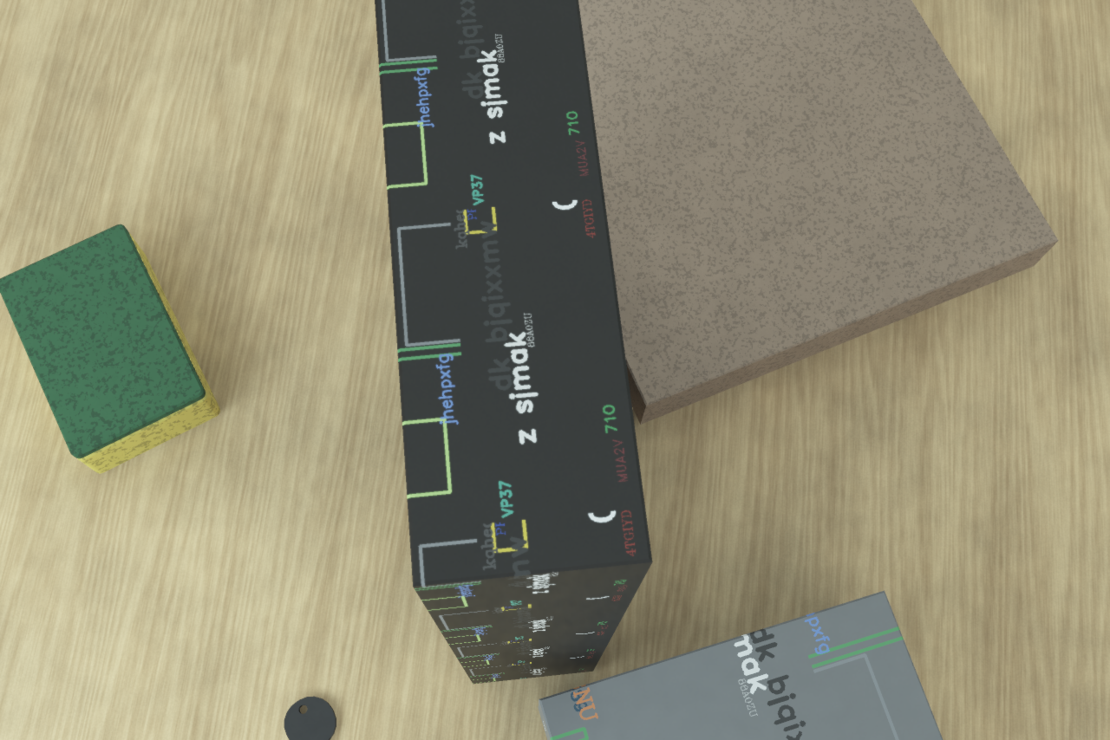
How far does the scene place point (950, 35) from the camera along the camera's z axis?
2.211ft

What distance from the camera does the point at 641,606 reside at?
565 mm

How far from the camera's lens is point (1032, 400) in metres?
0.603

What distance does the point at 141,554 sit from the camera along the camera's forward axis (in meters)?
0.570

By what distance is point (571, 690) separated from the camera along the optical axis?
0.491 meters

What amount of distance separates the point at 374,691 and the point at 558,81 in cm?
33.5

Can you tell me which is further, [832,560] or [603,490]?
[832,560]

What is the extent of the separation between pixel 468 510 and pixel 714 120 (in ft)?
1.265

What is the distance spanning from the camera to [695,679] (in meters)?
0.493

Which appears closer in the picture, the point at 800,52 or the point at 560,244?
the point at 560,244

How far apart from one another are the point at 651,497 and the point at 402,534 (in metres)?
0.123

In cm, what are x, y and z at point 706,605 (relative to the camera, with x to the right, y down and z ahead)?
(7.2, 11.2, 56.6)

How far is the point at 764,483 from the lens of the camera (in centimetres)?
58.6

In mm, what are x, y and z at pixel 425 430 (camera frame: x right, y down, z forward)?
(-31, 15, 287)

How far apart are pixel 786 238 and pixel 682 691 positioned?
233mm

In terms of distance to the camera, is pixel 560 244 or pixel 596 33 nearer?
pixel 560 244

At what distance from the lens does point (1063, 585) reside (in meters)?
0.572
